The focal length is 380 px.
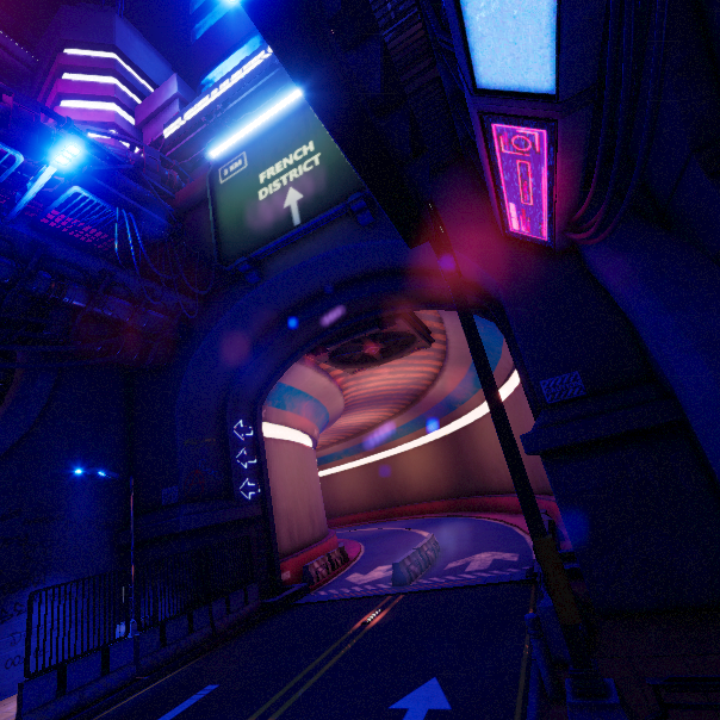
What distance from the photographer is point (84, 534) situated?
1379cm

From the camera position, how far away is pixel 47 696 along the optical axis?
8.47 m

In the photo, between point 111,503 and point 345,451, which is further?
point 345,451

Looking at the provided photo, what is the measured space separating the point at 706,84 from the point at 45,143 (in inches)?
740

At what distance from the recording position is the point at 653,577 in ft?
25.7

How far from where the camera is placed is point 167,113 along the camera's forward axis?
2456 centimetres

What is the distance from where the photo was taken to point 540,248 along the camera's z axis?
10512 millimetres

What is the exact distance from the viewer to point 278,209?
14634mm

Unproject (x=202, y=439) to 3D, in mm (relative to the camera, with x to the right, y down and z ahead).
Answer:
(-6886, 3461, 16396)

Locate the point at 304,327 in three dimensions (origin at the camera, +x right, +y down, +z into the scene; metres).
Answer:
(-2.64, -1.53, 18.00)

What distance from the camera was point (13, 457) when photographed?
12706 mm

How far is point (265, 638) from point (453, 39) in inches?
622

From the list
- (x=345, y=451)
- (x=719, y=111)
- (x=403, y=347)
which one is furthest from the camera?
(x=345, y=451)

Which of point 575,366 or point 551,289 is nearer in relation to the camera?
point 575,366

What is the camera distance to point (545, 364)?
394 inches

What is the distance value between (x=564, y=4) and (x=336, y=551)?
22935mm

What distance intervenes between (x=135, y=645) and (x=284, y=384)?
13261 millimetres

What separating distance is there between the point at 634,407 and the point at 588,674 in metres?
6.05

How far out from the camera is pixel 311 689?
309 inches

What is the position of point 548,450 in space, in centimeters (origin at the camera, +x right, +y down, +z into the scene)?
(439, 210, 893)

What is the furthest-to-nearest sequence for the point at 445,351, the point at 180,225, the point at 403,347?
the point at 445,351 → the point at 403,347 → the point at 180,225

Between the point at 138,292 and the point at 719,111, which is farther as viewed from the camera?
the point at 138,292

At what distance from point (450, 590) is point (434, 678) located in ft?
19.5
